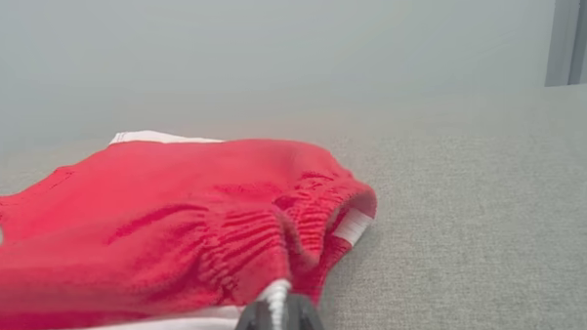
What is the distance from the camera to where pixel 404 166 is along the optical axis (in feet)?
1.085

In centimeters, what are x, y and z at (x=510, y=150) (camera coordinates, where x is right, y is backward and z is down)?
(14.3, -33.1, -0.8)

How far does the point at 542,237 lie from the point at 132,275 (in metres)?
0.211

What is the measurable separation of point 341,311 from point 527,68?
0.597 m

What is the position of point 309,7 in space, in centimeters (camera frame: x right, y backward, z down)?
(2.0, -69.3, -21.1)

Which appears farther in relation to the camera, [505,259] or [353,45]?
[353,45]

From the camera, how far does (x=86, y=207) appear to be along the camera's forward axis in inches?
12.21

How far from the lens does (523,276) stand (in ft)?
0.736

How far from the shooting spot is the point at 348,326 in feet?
0.691

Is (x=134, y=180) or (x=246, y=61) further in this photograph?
(x=246, y=61)

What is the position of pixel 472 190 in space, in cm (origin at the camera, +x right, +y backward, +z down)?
(10.5, -29.2, 1.6)

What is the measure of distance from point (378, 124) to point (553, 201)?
0.159 m

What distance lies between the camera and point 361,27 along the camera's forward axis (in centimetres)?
69.7

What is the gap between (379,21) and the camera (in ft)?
2.269

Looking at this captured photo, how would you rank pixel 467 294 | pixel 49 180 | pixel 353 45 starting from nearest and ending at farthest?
pixel 467 294
pixel 49 180
pixel 353 45

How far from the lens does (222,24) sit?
2.346 feet

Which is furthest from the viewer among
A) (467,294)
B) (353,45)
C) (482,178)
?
(353,45)

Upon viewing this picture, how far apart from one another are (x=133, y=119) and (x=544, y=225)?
67.6 centimetres

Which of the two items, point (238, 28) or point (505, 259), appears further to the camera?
point (238, 28)

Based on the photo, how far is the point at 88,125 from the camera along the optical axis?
32.10 inches

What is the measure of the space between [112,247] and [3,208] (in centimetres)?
27.4

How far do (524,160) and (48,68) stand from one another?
2.378 feet

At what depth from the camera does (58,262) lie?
124 mm
